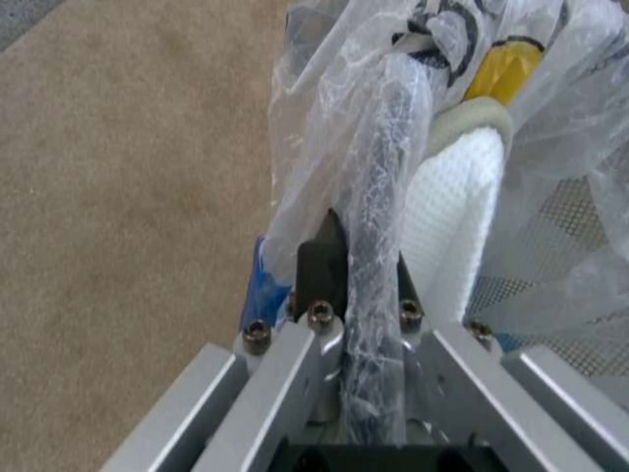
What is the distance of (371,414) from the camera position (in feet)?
0.280

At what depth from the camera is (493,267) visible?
0.741 feet

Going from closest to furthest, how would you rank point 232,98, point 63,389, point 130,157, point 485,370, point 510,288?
point 485,370 < point 510,288 < point 63,389 < point 130,157 < point 232,98

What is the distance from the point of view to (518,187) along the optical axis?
19.5 cm

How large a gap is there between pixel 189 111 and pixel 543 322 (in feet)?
1.633

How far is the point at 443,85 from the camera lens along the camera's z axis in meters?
0.105

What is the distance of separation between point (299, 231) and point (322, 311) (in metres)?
0.048

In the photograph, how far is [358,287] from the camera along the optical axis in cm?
9.2

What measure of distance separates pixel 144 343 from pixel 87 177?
0.629 ft

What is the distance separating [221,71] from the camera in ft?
1.823

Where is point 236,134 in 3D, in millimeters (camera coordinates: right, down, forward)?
(-126, -127, 519)

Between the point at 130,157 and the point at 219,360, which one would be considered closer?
the point at 219,360

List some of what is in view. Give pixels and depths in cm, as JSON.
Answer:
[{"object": "slipper", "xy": [453, 216], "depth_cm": 13.5}]

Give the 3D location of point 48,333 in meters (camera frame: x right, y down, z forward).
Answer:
(-0.297, 0.080, 0.353)

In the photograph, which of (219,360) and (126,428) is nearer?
(219,360)

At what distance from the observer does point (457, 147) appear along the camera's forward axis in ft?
0.414

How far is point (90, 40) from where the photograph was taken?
50.0cm

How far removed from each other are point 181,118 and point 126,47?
134mm
